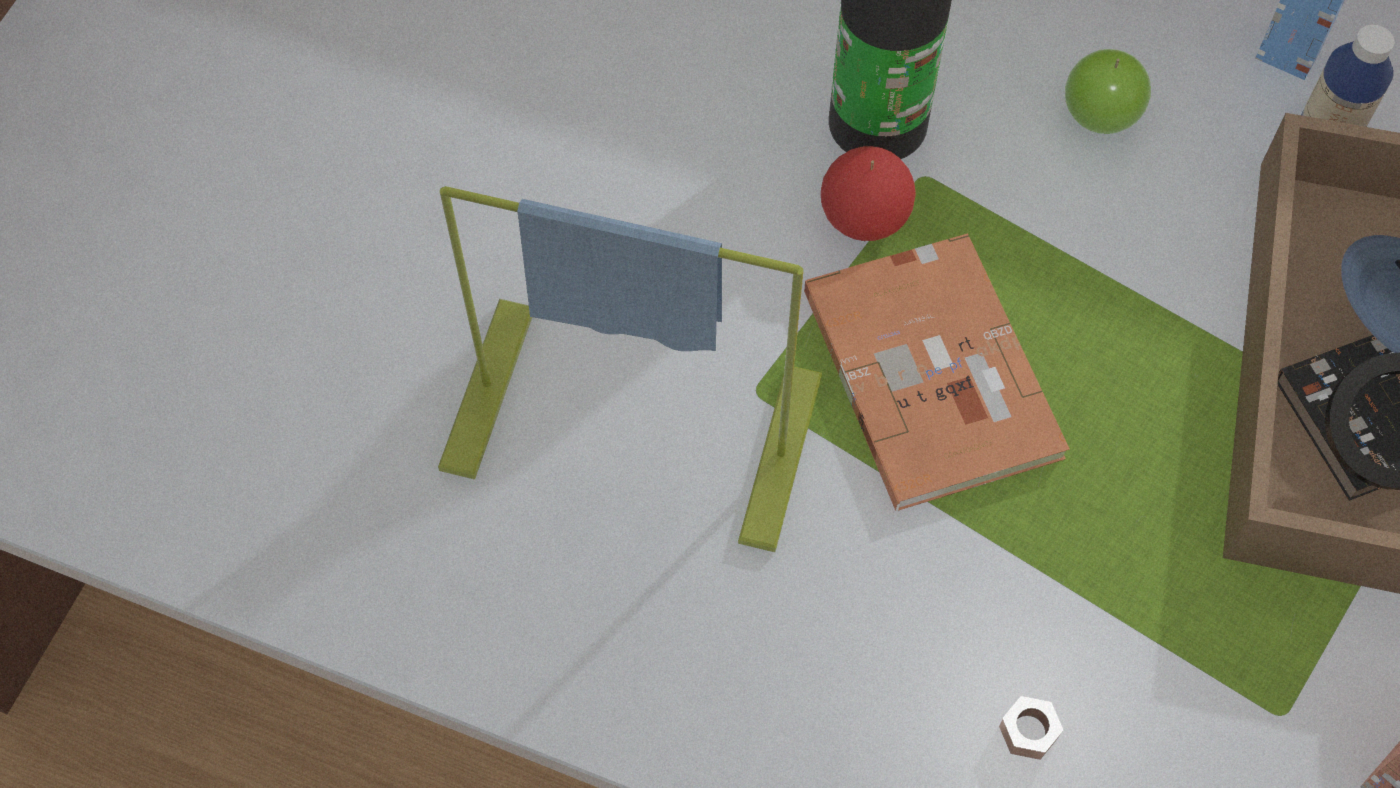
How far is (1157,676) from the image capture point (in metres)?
1.366

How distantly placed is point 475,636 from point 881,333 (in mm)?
409

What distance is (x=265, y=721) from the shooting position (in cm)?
210.8

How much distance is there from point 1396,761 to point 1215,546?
221 millimetres

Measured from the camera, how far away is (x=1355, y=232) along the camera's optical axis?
1.547 metres

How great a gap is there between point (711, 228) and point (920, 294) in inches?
7.48

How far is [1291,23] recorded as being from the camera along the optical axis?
1.579 meters

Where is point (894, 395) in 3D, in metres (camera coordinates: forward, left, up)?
(1.456, -0.156, -0.001)

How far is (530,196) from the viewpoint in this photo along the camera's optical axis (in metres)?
1.567

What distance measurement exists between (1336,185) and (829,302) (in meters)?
0.461

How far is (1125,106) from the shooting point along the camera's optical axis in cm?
154.7

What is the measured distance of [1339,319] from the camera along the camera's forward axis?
59.33 inches

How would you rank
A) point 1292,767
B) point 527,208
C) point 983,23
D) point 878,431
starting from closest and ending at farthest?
1. point 527,208
2. point 1292,767
3. point 878,431
4. point 983,23

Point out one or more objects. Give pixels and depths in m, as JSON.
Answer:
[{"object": "bottle", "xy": [1354, 79], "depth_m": 1.506}]

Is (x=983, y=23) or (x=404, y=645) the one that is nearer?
(x=404, y=645)

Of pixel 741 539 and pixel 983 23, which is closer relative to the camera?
pixel 741 539

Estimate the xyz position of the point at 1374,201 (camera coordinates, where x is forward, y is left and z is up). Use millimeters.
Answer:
(1561, -581, 166)

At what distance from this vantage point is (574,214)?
47.50 inches
